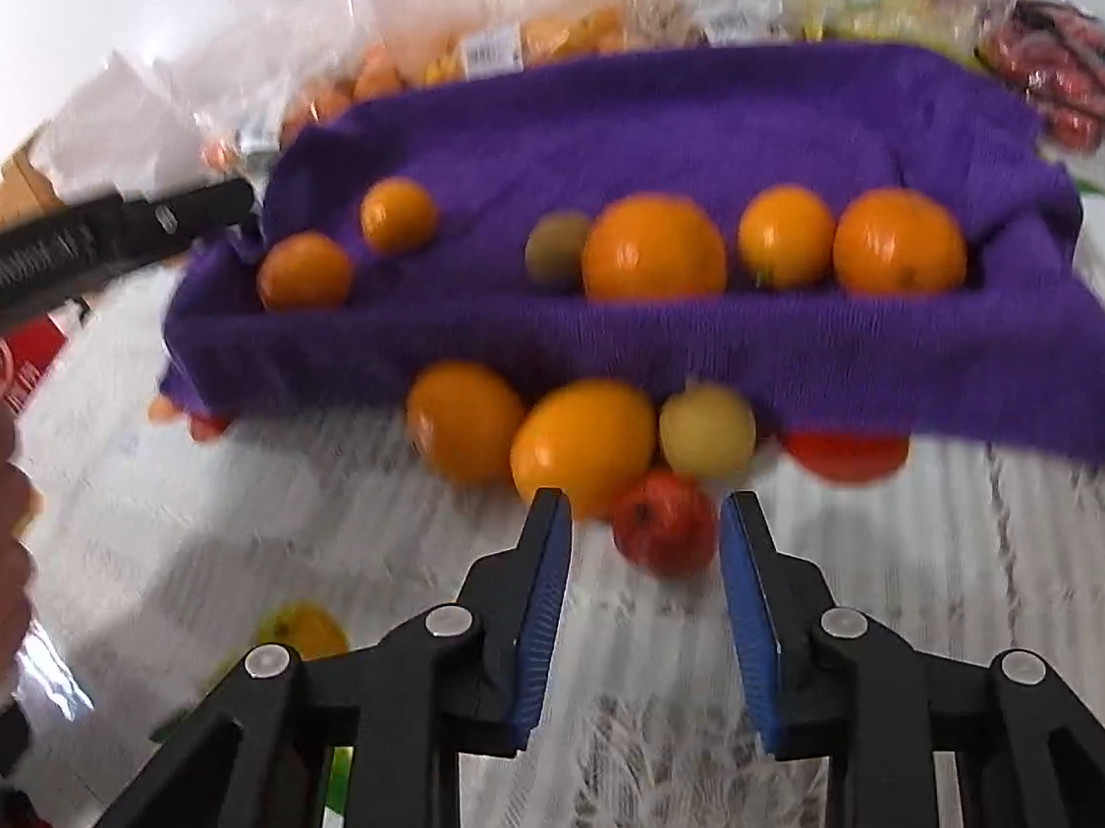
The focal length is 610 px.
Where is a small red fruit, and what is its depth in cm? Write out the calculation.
Position in the image: (663, 524)
Edges: (633, 486), (701, 571)
Apparent size = √((701 - 633)² + (571 - 486)²) = 109 px
Actual size ≈ 2.5 cm
Distance = focal length × actual size / apparent size = 610 × 2.5 / 109 = 14.0 cm
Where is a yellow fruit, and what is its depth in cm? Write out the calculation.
Position in the image: (706, 431)
Edges: (659, 433), (756, 433)
Apparent size = 756 - 659 = 97 px
Actual size ≈ 2.4 cm
Distance = focal length × actual size / apparent size = 610 × 2.4 / 97 = 15.1 cm
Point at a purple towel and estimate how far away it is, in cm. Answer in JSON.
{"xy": [828, 356], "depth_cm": 14.6}
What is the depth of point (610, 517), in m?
0.140
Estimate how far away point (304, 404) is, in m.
0.196
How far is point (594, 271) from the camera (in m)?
0.175
